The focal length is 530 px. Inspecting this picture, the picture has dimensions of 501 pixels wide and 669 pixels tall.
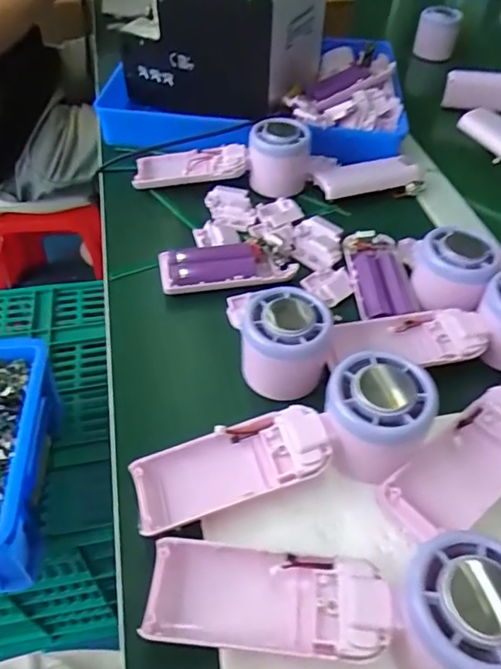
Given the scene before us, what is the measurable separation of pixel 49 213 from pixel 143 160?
19.94 inches

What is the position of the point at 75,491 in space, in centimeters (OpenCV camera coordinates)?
(-21.9, 19.6, 66.9)

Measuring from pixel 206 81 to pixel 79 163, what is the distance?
14.46 inches

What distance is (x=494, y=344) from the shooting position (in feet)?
1.17

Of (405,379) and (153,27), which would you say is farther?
(153,27)

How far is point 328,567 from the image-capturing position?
0.826 ft

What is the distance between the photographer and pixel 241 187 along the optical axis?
19.41 inches

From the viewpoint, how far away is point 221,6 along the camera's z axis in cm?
46.2

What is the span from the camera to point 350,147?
1.707 ft

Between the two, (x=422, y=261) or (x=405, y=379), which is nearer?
(x=405, y=379)

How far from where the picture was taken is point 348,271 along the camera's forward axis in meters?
0.42

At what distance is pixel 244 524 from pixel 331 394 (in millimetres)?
84

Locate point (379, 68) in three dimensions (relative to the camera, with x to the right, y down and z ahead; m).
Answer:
(0.136, -0.282, 0.554)

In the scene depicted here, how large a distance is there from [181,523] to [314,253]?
9.85 inches

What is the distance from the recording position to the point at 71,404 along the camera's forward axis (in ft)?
2.50

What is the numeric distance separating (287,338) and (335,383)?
0.04m

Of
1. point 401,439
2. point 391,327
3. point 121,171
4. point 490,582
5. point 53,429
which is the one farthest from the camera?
point 53,429

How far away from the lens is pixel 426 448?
0.963 ft

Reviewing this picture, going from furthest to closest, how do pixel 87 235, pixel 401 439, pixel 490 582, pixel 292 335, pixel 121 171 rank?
pixel 87 235
pixel 121 171
pixel 292 335
pixel 401 439
pixel 490 582

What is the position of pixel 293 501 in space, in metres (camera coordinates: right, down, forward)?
(0.024, 0.092, 0.297)

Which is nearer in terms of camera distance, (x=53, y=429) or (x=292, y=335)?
(x=292, y=335)

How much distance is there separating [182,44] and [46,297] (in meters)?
0.51

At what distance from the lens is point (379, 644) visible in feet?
0.74
